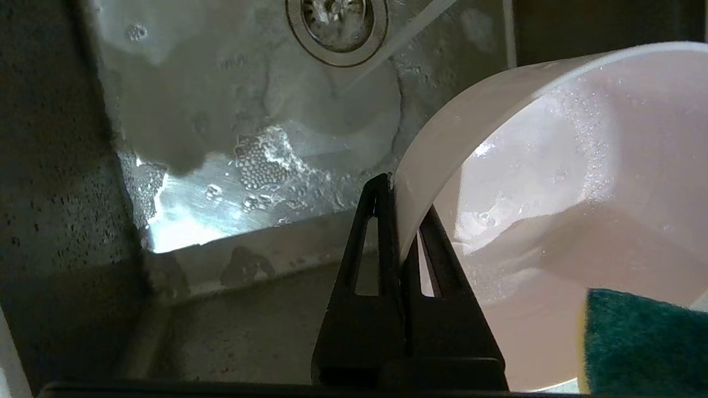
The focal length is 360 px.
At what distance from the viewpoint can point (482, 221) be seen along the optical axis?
0.169 m

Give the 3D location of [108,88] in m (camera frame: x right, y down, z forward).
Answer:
(-0.218, -0.102, 0.316)

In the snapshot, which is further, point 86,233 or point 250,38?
point 250,38

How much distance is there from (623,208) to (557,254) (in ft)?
0.109

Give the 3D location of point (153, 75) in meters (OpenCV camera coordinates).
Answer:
(-0.185, -0.118, 0.328)

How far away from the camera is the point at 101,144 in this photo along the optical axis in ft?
0.980

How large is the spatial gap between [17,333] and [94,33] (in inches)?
10.46

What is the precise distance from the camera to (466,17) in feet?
1.440

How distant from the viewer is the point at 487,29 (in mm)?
451

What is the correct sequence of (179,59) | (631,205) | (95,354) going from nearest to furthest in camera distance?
(631,205)
(95,354)
(179,59)

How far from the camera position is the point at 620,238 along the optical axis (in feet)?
0.511

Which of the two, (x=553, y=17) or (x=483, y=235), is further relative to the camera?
(x=553, y=17)

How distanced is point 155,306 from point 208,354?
0.098 m

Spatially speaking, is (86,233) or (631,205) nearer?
(631,205)

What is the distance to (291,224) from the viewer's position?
1.284 ft

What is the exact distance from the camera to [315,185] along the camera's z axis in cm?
39.7

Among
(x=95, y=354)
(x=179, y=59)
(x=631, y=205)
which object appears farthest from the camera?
(x=179, y=59)

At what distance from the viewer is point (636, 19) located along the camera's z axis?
13.54 inches

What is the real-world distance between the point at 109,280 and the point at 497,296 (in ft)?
0.852

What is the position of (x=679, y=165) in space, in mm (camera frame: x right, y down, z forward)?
(125, -15, 138)

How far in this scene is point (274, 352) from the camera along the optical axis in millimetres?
274

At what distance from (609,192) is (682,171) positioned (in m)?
0.026

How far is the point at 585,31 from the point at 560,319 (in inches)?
14.15
